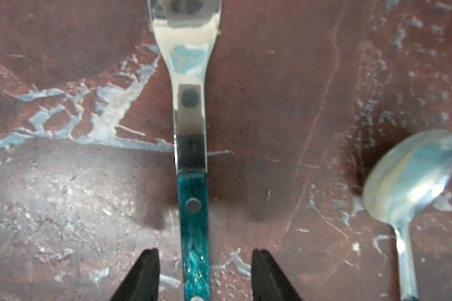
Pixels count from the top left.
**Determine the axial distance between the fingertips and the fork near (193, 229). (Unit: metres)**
Still 0.010 m.

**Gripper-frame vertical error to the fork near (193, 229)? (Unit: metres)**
Approximately 0.005 m up.

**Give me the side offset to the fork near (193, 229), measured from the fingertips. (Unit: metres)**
My estimate is 0.005 m to the left.

